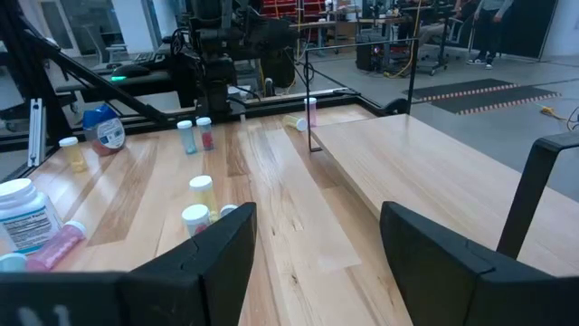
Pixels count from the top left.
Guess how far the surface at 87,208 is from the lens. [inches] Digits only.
16.9

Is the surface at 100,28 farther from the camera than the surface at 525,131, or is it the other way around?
surface at 100,28

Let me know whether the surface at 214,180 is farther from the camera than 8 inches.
yes

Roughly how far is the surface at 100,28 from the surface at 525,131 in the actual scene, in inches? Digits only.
204.1

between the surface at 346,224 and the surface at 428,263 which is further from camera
surface at 346,224

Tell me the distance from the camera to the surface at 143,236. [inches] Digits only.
14.3

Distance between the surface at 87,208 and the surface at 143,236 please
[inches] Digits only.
5.4

